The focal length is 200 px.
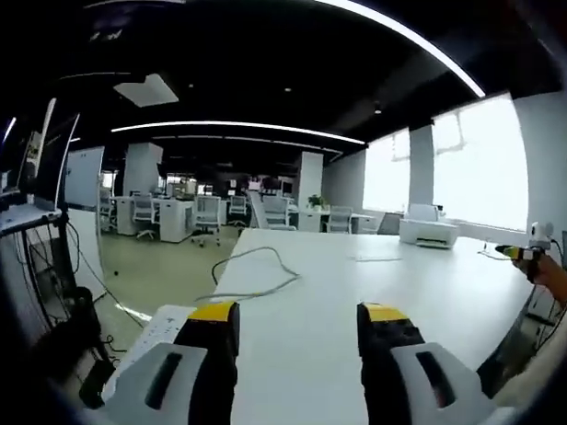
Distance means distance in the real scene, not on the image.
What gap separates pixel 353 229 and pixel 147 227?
162.26 inches

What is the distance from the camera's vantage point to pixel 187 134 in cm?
489.6

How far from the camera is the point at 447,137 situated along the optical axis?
83.17 inches

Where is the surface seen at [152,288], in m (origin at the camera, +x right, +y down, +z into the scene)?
(-1.310, 0.738, 1.482)

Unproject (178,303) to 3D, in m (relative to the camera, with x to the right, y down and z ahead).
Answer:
(-0.928, 0.778, 1.367)

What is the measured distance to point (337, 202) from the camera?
6179 millimetres

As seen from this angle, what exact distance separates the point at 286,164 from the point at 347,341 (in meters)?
6.065

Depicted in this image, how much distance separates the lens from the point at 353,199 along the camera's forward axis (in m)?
5.240

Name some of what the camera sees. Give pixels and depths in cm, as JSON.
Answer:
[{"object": "white printer", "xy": [428, 231], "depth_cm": 97.3}, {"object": "power strip", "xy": [160, 337], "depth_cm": 17.6}, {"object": "white desk", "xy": [429, 289], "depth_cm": 39.4}]

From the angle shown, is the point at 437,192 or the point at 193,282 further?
the point at 437,192

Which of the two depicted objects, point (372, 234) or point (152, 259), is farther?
point (372, 234)

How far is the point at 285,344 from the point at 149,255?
2.890 m

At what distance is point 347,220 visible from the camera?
3501 millimetres

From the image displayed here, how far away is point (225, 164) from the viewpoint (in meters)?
5.529

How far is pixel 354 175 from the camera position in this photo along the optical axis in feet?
17.235

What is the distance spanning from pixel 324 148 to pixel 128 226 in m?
5.549

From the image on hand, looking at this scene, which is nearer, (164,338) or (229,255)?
(164,338)

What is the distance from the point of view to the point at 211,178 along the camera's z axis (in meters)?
4.230
